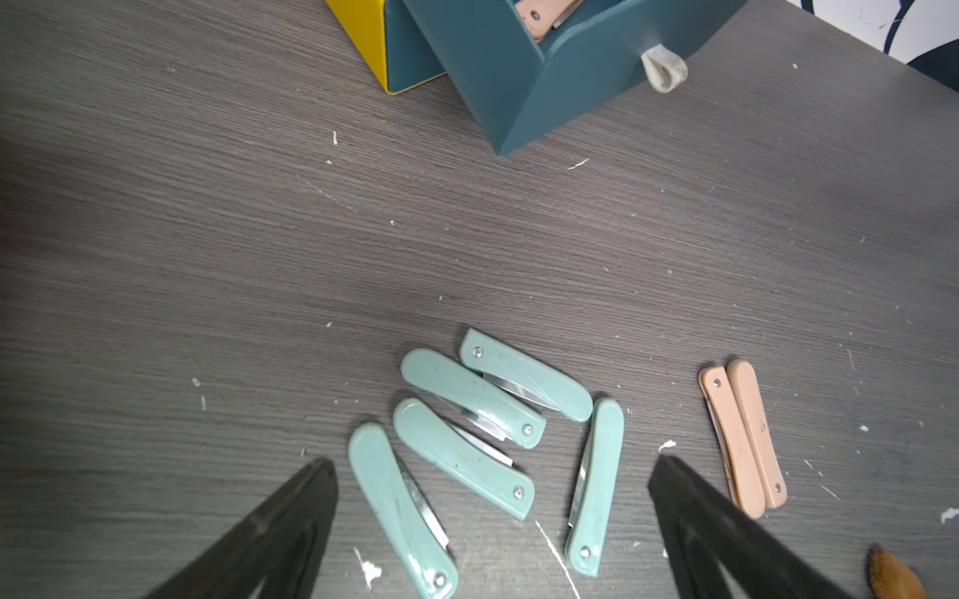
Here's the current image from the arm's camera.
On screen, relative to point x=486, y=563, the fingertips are higher.
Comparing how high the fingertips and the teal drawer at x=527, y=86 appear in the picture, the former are lower.
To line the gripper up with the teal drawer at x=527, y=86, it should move 2 centimetres to the right and 10 centimetres up.
